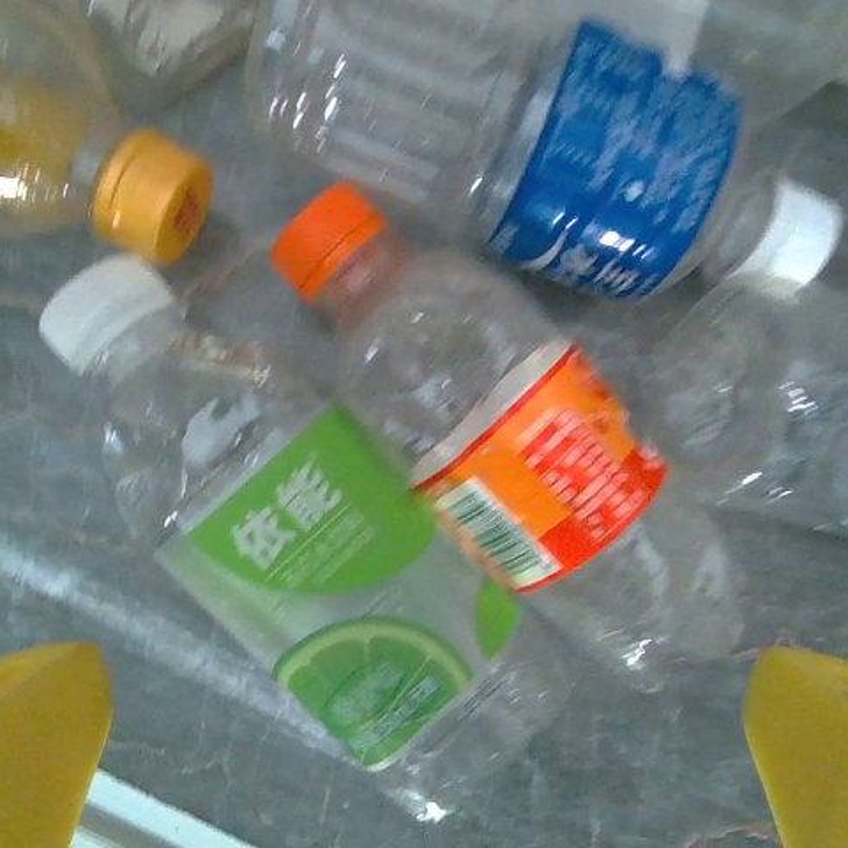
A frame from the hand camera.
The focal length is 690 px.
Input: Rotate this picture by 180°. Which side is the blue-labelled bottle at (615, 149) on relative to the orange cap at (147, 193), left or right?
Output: left
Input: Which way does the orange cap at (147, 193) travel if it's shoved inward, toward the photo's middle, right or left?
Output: right
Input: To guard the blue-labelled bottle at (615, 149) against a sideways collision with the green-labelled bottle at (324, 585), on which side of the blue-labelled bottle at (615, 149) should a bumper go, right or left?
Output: left
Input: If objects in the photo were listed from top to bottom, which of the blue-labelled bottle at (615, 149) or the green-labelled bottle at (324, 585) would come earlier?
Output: the blue-labelled bottle
